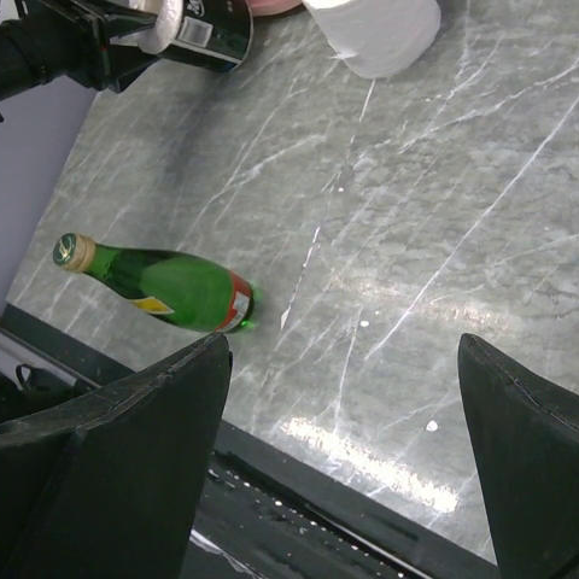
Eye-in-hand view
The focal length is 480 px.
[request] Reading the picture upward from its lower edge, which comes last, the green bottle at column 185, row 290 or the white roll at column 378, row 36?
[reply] The white roll.
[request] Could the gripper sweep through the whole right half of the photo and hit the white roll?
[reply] Yes.
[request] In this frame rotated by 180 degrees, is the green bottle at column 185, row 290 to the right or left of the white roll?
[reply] Right.
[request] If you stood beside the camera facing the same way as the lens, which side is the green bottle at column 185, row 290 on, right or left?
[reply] Left.
